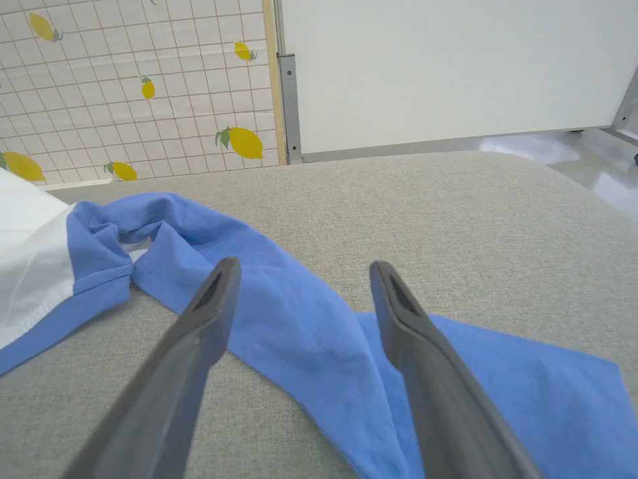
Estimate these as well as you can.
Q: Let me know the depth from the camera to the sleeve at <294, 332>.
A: That's 0.179 metres.
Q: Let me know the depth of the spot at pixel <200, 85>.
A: That's 0.738 metres.
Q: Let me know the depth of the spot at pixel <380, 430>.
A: That's 0.145 metres.
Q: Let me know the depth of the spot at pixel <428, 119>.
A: That's 1.047 metres.
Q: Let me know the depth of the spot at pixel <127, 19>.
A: That's 0.637 metres.
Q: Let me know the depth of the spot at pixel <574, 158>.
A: That's 1.223 metres.
